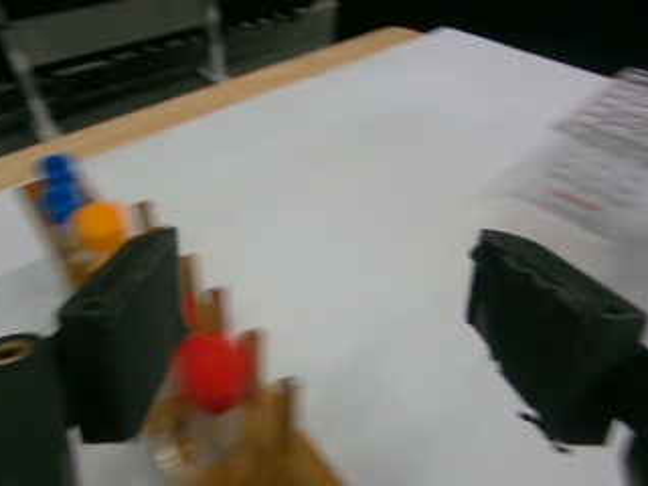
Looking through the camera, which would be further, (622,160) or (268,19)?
(268,19)

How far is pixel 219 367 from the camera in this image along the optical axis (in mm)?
163

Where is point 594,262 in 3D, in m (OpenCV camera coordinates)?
(0.205, 0.015, 0.352)

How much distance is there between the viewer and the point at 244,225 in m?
0.359

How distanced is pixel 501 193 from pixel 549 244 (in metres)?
0.067

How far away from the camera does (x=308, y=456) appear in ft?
0.716

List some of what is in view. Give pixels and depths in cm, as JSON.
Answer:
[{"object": "red tube", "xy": [213, 371], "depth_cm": 16.2}]

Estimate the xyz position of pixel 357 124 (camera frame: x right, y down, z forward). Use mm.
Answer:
(35, -130, 488)

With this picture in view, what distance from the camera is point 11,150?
4.833ft

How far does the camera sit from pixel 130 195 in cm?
37.9

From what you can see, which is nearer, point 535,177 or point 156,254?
point 156,254

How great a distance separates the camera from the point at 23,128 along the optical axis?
1588 millimetres

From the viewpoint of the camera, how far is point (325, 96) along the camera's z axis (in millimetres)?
535

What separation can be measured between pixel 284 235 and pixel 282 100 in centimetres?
23.6

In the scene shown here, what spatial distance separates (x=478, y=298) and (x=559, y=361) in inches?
0.99

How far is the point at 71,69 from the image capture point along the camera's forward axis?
1.911 m

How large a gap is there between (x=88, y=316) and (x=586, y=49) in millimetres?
1214

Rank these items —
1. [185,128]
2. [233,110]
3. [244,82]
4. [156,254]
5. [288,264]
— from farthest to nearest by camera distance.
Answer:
1. [244,82]
2. [233,110]
3. [185,128]
4. [288,264]
5. [156,254]
